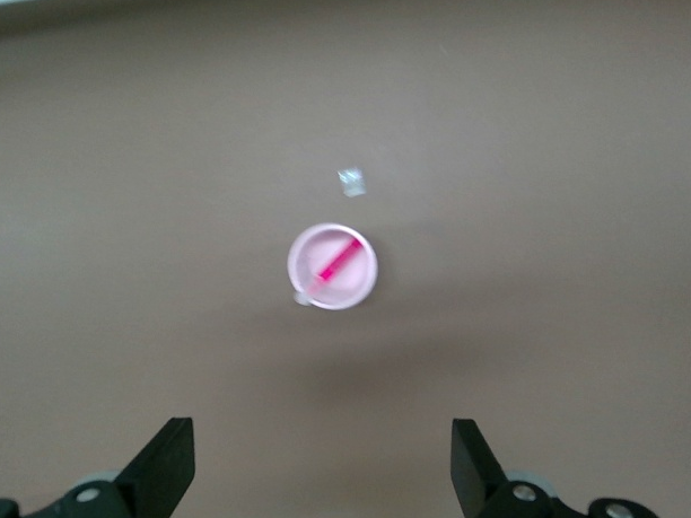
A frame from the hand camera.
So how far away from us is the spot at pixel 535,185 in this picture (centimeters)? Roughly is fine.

About 52cm.

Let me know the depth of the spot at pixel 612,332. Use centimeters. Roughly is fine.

About 54cm.

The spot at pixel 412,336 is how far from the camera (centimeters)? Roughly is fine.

About 56cm.

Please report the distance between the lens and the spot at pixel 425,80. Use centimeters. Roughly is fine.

About 52cm.

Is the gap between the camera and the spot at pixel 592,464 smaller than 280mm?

No.

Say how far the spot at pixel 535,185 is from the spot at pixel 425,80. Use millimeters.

About 183mm.

